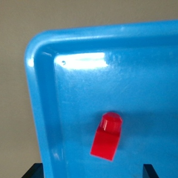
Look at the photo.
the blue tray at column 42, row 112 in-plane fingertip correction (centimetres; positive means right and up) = (-6.9, 5.3)
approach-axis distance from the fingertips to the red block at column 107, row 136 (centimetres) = 5.2
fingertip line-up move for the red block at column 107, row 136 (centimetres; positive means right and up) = (1.4, 2.4)
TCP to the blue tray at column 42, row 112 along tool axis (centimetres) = 6.4
